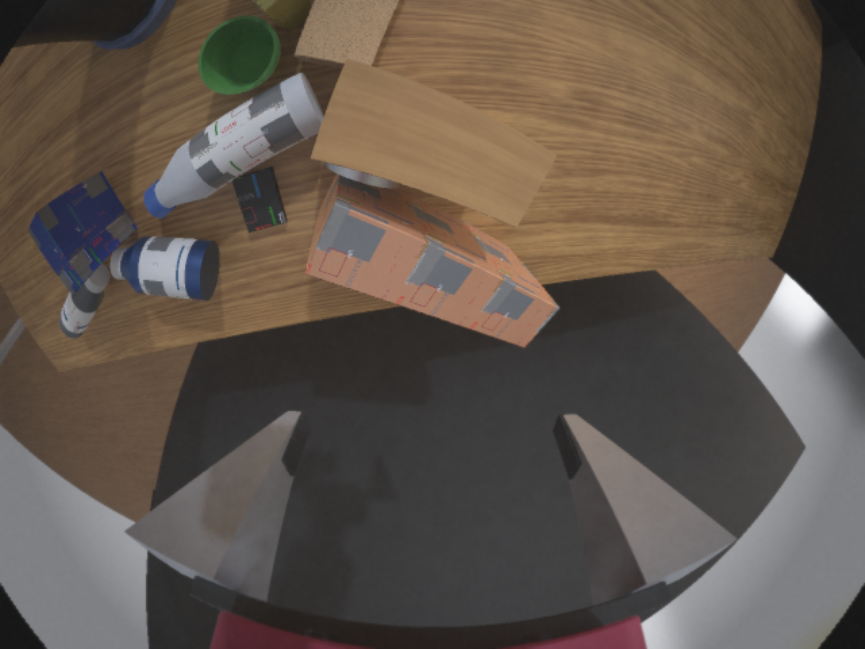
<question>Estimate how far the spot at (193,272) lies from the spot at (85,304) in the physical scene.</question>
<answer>About 17 centimetres</answer>
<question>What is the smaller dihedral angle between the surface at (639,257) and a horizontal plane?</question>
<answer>About 0 deg</answer>
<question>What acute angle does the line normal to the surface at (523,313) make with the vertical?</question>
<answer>About 0 deg</answer>
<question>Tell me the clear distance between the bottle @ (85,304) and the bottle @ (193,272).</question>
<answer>About 3 centimetres</answer>
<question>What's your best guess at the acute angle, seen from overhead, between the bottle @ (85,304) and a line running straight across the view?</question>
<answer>About 23 deg</answer>
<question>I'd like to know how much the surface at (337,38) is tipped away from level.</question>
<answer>About 0 deg</answer>
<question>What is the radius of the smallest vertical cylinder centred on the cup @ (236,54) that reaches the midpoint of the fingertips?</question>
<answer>About 16 centimetres</answer>
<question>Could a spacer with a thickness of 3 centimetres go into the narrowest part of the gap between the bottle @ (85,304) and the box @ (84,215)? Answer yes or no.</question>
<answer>Yes</answer>
